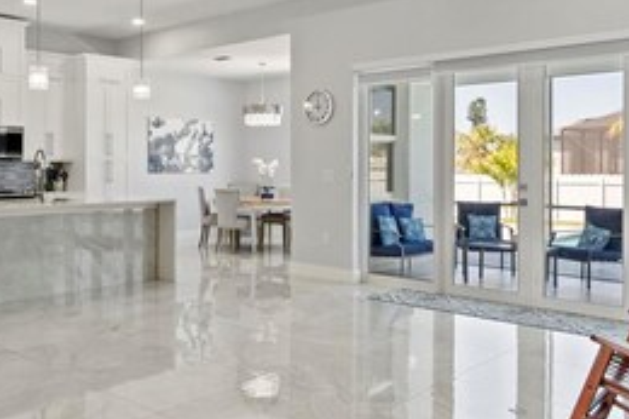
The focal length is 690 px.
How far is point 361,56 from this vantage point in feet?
22.8

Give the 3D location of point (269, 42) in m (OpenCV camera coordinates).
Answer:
(-0.56, -2.05, 8.28)

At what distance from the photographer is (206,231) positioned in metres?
9.75

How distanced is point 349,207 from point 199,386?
3665mm

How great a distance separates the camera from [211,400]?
355 cm

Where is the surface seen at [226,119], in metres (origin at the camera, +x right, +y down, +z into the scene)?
(-1.60, -1.61, 12.13)

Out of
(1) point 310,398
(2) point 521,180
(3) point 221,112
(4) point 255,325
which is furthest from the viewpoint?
(3) point 221,112

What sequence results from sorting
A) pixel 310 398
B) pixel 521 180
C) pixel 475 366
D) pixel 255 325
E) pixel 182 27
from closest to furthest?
pixel 310 398 → pixel 475 366 → pixel 255 325 → pixel 521 180 → pixel 182 27

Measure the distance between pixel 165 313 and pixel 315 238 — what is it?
2346 millimetres

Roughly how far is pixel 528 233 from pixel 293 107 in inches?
111

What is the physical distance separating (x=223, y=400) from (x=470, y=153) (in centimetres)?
384

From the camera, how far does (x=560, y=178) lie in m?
6.03

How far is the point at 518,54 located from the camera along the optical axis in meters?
6.08

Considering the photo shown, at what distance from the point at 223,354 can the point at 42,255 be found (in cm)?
248

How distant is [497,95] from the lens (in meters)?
6.36

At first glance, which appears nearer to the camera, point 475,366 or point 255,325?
point 475,366

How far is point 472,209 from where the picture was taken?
21.6 ft

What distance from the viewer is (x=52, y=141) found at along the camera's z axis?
8785mm

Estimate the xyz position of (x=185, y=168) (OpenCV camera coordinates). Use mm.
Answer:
(-2173, -704, 11309)

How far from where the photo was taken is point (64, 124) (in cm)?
897

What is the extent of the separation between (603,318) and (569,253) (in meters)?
0.58

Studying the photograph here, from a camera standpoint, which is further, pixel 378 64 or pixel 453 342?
pixel 378 64

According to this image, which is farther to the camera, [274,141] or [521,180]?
[274,141]
